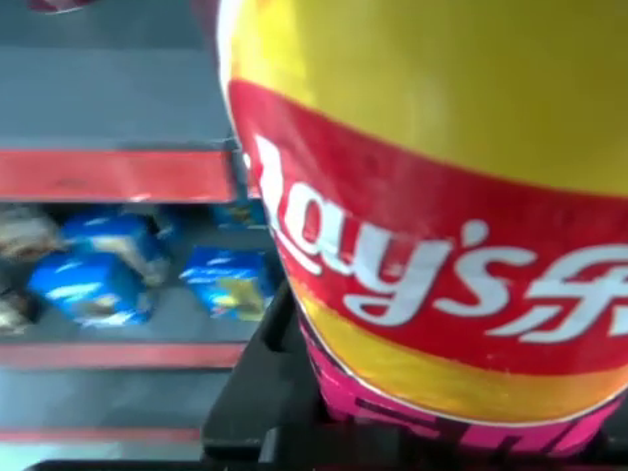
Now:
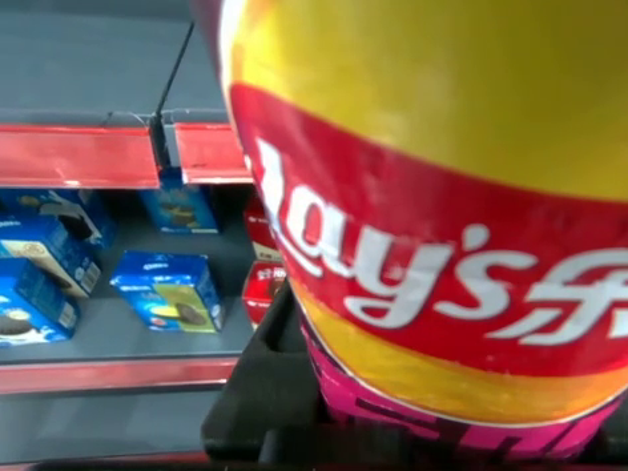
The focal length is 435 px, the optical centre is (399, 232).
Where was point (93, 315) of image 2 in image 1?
[164, 303]
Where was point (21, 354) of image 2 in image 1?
[104, 335]
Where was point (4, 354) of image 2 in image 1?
[90, 335]
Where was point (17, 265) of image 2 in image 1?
[105, 259]
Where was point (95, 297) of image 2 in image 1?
[165, 287]
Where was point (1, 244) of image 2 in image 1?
[91, 240]
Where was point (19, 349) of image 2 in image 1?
[102, 331]
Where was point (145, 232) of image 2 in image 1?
[208, 228]
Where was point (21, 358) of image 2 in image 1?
[104, 338]
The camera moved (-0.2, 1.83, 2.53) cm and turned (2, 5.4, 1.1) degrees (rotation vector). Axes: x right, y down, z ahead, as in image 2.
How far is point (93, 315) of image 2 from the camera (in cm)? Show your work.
In image 1: (164, 303)
Lens distortion: small
With the camera's turn undone = (164, 303) rotated by (-2, -5.4, -1.1) degrees = (108, 329)
Shift in x = 108 − 93 = 15 px
Pixels from centre = 108 − 399 = -291 px
Depth = (focal length × move right − pixels from centre × move ahead) / shift = (435 × (-0.2) − (-291) × 2.53) / 15 = (-87 − (-736.23)) / 15 = 649.23 / 15 = 43.3 cm
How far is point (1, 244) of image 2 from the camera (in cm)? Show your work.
In image 1: (91, 240)
Lens distortion: small
With the camera's turn undone = (91, 240) rotated by (-2, -5.4, -1.1) degrees = (25, 263)
Shift in x = 25 − 1 = 24 px
Pixels from centre = 25 − 399 = -374 px
Depth = (focal length × move right − pixels from centre × move ahead) / shift = (435 × (-0.2) − (-374) × 2.53) / 24 = (-87 − (-946.22)) / 24 = 859.22 / 24 = 35.8 cm
